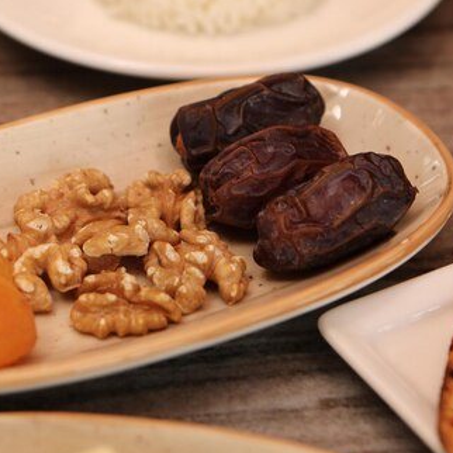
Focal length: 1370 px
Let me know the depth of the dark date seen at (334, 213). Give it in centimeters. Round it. About 37 cm.
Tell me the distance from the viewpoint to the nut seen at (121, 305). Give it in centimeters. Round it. About 36 cm.
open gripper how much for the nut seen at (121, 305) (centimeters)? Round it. About 2 cm.
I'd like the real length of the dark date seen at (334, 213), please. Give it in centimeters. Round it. About 5 cm.
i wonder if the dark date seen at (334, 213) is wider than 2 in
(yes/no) No.
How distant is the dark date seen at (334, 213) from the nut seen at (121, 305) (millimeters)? About 62 mm.
